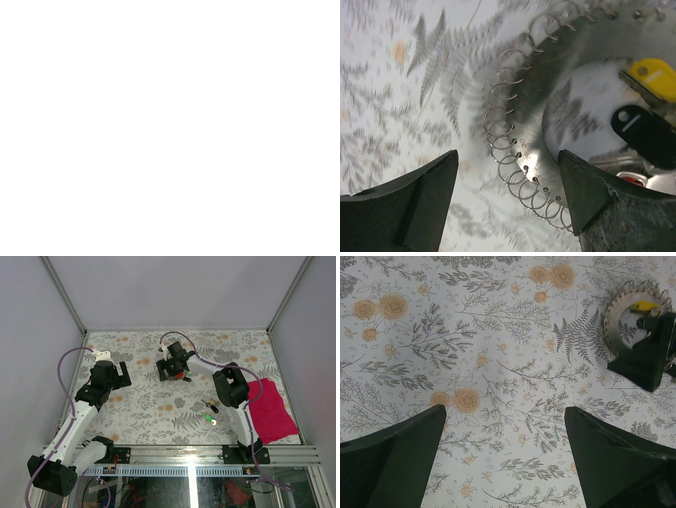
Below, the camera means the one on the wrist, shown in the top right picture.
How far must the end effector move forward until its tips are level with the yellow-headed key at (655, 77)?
about 1.8 centimetres
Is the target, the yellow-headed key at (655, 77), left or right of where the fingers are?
right
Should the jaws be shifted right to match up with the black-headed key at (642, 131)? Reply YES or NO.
YES
